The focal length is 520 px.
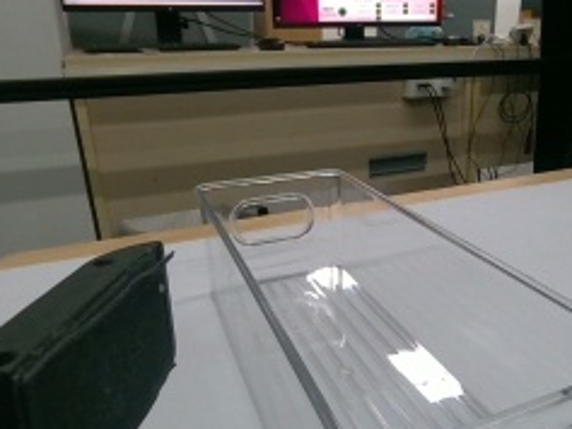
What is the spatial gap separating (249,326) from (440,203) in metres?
0.340

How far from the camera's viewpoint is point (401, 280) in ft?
0.926

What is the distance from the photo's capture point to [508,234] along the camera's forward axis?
422mm

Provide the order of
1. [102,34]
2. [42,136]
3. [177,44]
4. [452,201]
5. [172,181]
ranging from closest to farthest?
[452,201] < [42,136] < [172,181] < [177,44] < [102,34]

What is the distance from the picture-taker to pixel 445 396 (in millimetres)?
233

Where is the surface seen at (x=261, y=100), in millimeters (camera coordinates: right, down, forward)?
(-62, -325, 1517)

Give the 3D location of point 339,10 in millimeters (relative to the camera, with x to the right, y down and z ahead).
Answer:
(193, -721, 1853)

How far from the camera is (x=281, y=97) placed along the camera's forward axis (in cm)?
153.0

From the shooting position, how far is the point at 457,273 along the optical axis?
227 millimetres

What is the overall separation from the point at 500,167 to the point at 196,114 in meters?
1.102

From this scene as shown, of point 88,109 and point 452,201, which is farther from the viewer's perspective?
point 88,109

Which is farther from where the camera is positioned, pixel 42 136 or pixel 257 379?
pixel 42 136

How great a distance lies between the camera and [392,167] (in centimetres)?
171.5

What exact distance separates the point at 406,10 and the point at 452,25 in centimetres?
61.6

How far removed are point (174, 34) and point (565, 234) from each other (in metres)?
1.695

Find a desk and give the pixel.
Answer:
[307, 95]

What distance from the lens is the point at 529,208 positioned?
48.3 cm

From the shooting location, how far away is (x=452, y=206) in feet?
1.647
